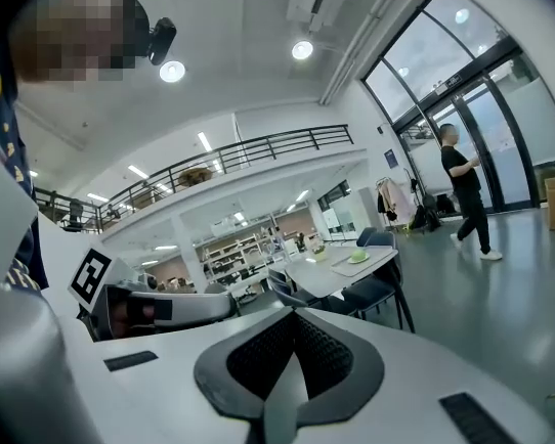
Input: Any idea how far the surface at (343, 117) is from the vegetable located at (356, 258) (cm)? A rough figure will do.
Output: Around 538 centimeters.
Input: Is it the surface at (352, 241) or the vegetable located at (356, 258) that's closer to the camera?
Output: The vegetable located at (356, 258).
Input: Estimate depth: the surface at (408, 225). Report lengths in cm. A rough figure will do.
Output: Around 288 centimeters.
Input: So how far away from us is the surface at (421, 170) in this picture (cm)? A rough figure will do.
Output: Around 275 centimeters.
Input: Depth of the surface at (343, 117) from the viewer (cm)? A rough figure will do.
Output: Around 439 centimeters.
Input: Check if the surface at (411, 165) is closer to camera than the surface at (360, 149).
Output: Yes.
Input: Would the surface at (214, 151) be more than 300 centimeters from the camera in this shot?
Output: Yes.
